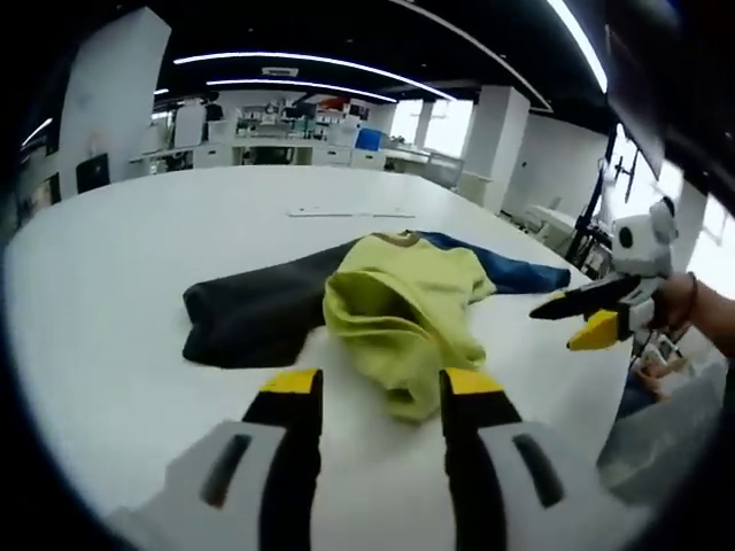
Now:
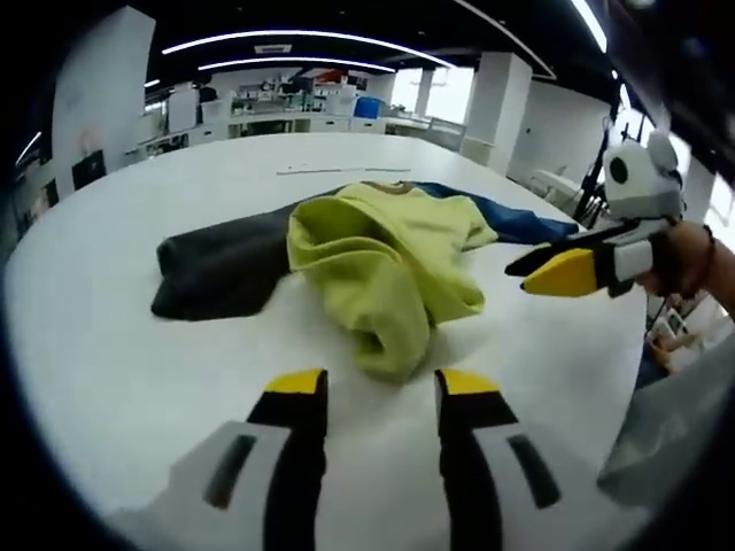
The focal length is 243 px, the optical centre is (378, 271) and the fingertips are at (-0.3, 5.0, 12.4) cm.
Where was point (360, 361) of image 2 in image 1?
[389, 408]
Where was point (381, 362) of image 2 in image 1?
[408, 411]
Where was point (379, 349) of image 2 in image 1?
[408, 401]
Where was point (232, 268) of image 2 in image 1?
[264, 320]
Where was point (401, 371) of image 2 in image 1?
[421, 415]
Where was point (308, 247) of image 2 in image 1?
[346, 317]
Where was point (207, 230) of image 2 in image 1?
[236, 279]
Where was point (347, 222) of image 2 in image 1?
[376, 291]
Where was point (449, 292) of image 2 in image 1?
[458, 353]
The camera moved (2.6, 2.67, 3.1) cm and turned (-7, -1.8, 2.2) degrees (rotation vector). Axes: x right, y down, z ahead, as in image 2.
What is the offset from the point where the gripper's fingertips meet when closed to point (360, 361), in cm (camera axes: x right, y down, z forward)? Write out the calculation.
Same point in image 1: (389, 408)
Lens distortion: too large to triangulate
Estimated depth ~ 13.9 cm
Right of the camera ~ -1.1 cm
Down from the camera ~ 5.4 cm
Offset = (right, down, depth) - fingertips = (-1.1, 5.4, 13.9) - (-0.3, 5.0, 12.4) = (-0.8, 0.4, 1.5) cm
Would the fingertips close on that exact spot? maybe
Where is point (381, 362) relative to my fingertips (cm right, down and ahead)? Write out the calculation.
Same point in image 1: (408, 411)
Lens distortion: too large to triangulate
Estimated depth ~ 13.2 cm
Right of the camera ~ 0.1 cm
Down from the camera ~ 5.2 cm
Offset = (right, down, depth) - fingertips = (0.1, 5.2, 13.2) - (-0.3, 5.0, 12.4) = (0.4, 0.2, 0.8) cm
Would the fingertips close on that exact spot? maybe
